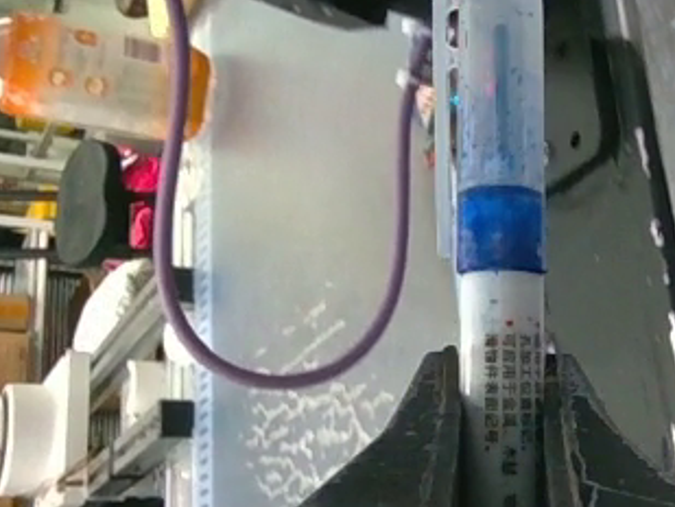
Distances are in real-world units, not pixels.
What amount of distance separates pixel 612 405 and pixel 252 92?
455 mm

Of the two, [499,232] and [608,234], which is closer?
[499,232]

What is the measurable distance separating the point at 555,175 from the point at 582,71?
0.04 meters

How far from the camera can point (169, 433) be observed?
74.3 cm

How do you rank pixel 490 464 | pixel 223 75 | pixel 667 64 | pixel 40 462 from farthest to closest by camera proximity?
pixel 40 462 → pixel 223 75 → pixel 667 64 → pixel 490 464

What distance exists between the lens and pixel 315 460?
54.0 centimetres

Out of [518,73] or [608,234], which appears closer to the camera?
[518,73]

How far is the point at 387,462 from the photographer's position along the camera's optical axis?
0.10m

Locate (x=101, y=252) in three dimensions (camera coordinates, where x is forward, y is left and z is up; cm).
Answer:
(235.3, 53.4, 0.2)

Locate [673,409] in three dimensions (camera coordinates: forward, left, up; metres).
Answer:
(0.293, -0.109, -0.051)

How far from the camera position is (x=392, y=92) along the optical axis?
50.3 cm

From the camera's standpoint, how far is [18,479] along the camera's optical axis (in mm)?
957

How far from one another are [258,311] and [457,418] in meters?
0.54

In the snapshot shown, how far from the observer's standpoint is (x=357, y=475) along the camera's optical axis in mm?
95

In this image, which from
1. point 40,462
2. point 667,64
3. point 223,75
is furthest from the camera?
point 40,462

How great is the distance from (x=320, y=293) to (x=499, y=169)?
0.44 meters

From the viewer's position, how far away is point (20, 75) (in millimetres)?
731

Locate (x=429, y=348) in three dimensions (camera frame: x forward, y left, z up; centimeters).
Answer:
(43.6, -4.4, -4.4)

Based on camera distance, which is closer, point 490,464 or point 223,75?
point 490,464

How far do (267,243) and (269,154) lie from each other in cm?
6.2

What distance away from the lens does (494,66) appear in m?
0.12

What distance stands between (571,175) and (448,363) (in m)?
0.23

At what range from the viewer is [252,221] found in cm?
67.6
